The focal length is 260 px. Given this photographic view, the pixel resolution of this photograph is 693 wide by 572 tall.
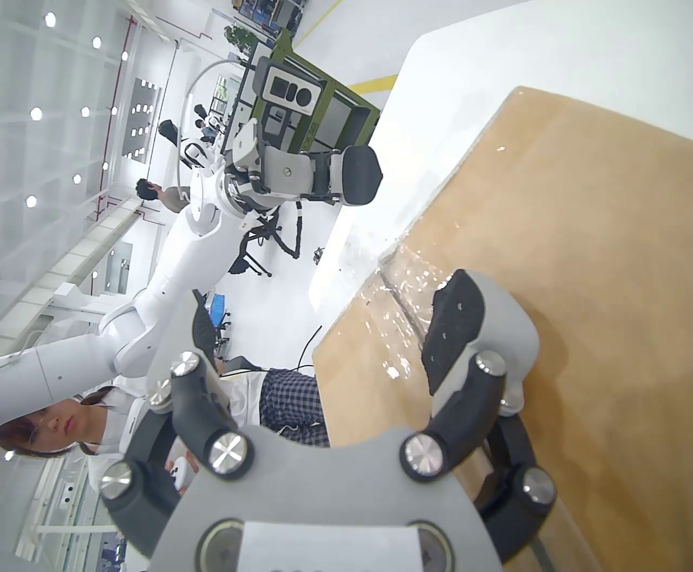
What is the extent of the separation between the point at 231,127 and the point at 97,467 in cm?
174.1

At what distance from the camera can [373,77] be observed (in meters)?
1.861

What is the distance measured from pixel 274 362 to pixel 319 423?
156.0cm

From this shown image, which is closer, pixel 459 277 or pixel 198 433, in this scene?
pixel 198 433

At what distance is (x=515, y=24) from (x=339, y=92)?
1.346 m

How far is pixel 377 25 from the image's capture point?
6.516 feet

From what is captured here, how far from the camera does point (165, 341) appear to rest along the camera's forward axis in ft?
0.298

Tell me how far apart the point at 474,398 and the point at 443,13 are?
209.6 cm

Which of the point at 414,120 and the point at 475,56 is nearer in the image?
the point at 475,56

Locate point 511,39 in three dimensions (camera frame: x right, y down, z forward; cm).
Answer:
(21.5, -28.9, 28.4)

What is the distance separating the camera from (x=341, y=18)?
8.865ft

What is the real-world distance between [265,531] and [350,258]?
0.499 metres

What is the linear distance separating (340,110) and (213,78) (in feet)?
15.910

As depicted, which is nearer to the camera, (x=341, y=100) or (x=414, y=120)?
(x=414, y=120)

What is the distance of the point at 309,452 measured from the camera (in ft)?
0.193

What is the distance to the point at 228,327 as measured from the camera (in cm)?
375.7

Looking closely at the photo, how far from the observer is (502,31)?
0.967 ft

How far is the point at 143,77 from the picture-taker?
15.171 ft

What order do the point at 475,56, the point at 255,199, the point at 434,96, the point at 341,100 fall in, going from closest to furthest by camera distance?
the point at 255,199 < the point at 475,56 < the point at 434,96 < the point at 341,100

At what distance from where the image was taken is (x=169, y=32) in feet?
14.393

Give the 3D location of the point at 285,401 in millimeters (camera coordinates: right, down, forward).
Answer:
(-162, 391, 806)

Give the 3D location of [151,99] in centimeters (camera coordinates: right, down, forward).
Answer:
(-358.7, -343.2, 477.1)

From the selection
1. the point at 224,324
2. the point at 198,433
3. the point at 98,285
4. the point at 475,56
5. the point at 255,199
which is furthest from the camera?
the point at 98,285
